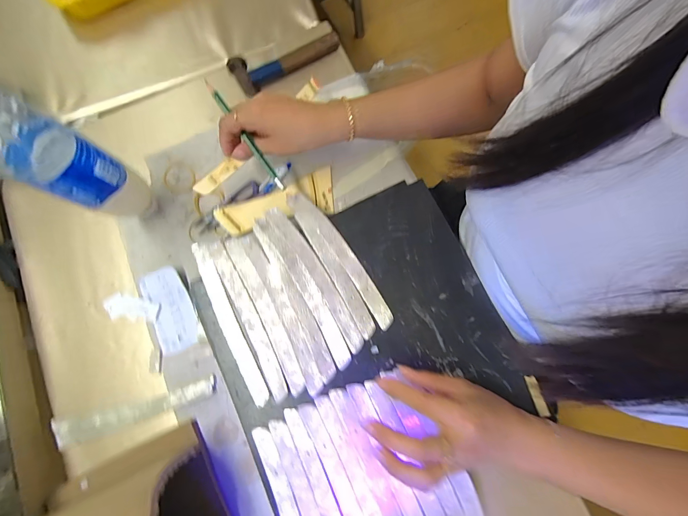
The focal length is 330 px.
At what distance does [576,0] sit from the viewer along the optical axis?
7.57 inches

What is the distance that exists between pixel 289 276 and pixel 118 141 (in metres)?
0.330

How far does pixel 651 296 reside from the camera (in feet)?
0.613

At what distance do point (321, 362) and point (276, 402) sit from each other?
0.207 feet

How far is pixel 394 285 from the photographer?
1.240ft

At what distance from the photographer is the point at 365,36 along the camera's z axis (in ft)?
4.503

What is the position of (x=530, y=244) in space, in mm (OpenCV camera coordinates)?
(135, -10, 241)

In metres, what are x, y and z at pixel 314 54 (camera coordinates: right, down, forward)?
(-0.043, -0.298, 0.484)

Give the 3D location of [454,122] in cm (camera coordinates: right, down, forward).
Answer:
(12.7, -15.6, 38.0)

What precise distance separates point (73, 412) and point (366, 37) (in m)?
1.532

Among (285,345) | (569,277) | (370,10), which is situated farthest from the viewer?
(370,10)

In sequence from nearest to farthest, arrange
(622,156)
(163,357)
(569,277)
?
(622,156)
(569,277)
(163,357)

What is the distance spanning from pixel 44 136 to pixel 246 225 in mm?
207

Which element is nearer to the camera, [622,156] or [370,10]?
[622,156]

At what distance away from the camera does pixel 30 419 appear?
39.4 cm

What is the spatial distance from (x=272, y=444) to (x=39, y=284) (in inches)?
14.60

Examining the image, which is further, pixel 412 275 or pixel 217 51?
pixel 217 51

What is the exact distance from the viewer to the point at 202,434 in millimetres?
390

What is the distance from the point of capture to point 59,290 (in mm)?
428

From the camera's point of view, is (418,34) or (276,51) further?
(418,34)

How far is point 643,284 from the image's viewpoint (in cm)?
18.8

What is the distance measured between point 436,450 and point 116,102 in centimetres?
61.1

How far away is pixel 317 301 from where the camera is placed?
1.222ft
